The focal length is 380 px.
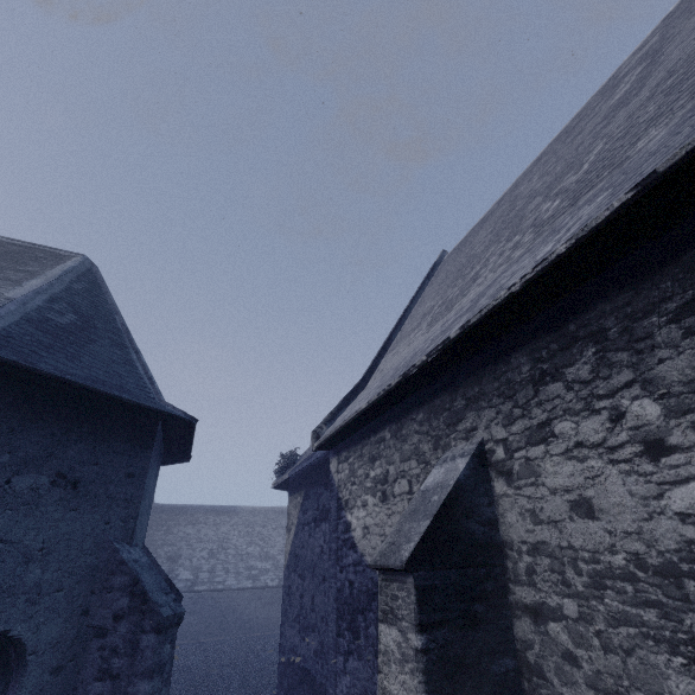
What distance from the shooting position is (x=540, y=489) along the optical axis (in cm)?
314

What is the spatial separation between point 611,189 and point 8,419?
766 centimetres

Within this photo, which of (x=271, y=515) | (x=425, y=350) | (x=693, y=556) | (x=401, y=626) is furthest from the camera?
(x=271, y=515)

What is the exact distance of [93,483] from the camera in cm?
623

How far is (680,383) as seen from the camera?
2341 mm

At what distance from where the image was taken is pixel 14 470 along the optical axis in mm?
5410

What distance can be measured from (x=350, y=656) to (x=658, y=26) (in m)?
11.8

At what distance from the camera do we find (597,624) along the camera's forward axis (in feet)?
8.25

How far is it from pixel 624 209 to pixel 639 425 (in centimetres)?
145

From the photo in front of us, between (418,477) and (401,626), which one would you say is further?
(418,477)

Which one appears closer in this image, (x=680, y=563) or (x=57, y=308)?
(x=680, y=563)

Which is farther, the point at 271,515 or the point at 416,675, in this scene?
the point at 271,515

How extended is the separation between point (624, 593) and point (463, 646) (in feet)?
4.25

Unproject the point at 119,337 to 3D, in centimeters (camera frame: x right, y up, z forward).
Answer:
(-487, 20, 834)

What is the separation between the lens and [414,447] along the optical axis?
5100 millimetres

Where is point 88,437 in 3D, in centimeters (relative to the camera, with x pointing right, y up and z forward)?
(-424, -149, 635)

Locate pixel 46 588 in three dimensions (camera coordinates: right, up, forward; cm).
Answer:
(-420, -340, 536)

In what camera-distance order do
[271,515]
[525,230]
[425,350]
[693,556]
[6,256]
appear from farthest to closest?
[271,515]
[6,256]
[525,230]
[425,350]
[693,556]

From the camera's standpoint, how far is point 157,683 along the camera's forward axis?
214 inches

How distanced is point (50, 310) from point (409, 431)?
6875 millimetres

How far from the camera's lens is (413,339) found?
774cm

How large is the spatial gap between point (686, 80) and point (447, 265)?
22.1 ft

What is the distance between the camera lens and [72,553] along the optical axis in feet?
18.8
